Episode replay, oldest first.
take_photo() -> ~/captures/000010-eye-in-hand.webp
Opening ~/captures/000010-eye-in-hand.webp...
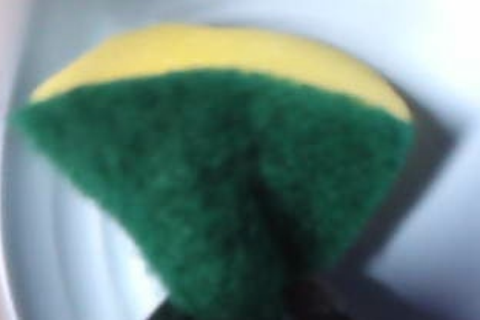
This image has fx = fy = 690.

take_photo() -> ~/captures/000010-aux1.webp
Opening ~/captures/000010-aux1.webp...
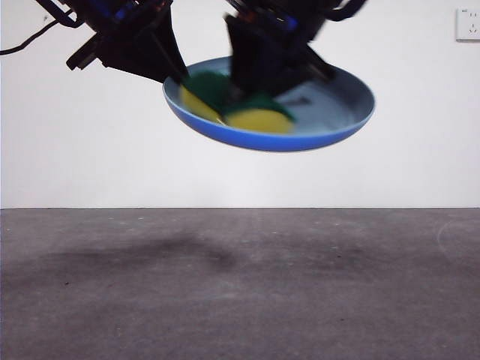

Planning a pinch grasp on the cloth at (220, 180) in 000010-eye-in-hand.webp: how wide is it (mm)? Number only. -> 46
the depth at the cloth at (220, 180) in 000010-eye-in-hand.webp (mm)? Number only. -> 99
